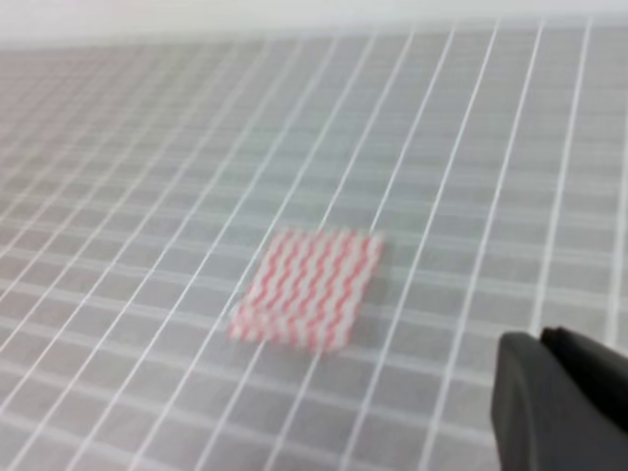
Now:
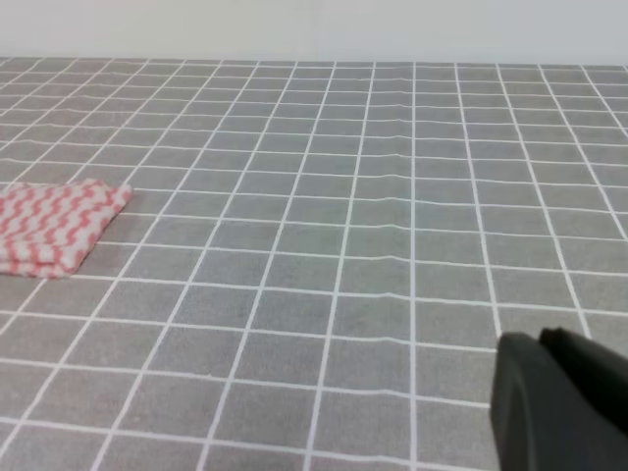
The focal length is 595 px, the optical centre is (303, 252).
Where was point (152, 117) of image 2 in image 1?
[389, 126]
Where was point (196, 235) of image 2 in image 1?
[449, 306]
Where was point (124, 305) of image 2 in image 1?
[391, 396]
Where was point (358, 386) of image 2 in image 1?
out of view
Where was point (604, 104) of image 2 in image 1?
out of view
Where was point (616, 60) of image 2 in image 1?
out of view
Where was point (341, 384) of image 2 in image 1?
out of view
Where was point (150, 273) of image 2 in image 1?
[410, 356]
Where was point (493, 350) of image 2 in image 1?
out of view
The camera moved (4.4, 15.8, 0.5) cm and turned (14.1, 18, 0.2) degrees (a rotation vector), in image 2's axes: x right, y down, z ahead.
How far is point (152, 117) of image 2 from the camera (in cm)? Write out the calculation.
Match in image 1: (389, 126)
Lens distortion: small
With the camera's turn undone = (389, 126) rotated by (-14.1, -18, -0.2) degrees = (200, 275)
Shift in y = 275 - 117 = 158 px
Pixels from centre = 275 - 252 = 23 px
Depth = (focal length · move down - pixels from centre · move ahead) / shift = (595 · 15.8 - 23 · 0.5) / 158 = (9401 - 11.5) / 158 = 9389.5 / 158 = 59.4 cm
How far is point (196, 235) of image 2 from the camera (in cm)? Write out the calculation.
Match in image 1: (449, 306)
Lens distortion: small
With the camera's turn undone = (449, 306) rotated by (-14.1, -18, -0.2) degrees = (261, 458)
Shift in y = 458 - 235 = 223 px
Pixels from centre = 458 - 252 = 206 px
Depth = (focal length · move down - pixels from centre · move ahead) / shift = (595 · 15.8 - 206 · 0.5) / 223 = (9401 - 103) / 223 = 9298 / 223 = 41.7 cm
